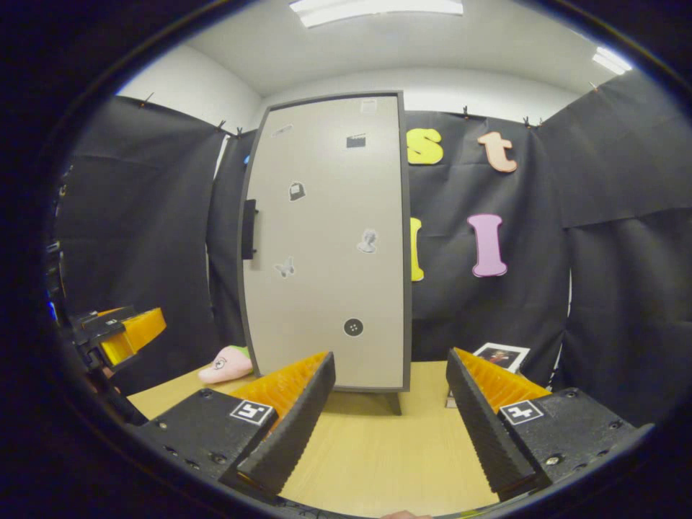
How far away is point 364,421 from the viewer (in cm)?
46.0

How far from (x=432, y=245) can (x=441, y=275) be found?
0.17 meters

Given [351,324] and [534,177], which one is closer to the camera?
[351,324]

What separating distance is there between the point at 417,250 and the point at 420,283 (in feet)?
0.58

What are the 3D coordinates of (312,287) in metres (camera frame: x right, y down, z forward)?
(-0.072, 0.066, 0.483)

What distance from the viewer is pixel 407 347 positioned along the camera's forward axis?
44.4cm

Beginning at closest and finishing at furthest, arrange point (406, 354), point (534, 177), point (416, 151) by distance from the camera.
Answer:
point (406, 354)
point (534, 177)
point (416, 151)

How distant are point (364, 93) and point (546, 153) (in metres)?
0.74

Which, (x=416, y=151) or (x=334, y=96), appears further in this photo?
(x=416, y=151)

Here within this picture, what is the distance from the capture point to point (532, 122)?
608 mm

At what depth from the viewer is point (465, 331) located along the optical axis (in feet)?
3.26

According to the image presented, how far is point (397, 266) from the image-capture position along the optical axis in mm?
445

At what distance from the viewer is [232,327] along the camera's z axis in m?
1.14

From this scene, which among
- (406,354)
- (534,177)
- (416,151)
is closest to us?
(406,354)

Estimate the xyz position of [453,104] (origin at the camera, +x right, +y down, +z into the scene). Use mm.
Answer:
(573, -1071, 975)

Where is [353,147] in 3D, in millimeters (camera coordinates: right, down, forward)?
(6, -284, 464)

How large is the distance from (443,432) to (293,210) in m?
0.68

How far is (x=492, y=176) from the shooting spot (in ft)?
2.84

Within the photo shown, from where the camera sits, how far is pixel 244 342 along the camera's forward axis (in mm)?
1126

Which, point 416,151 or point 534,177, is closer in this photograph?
point 534,177

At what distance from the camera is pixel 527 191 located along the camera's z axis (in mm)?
713

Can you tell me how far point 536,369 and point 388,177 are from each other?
104.5 cm

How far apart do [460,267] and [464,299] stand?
0.587 ft
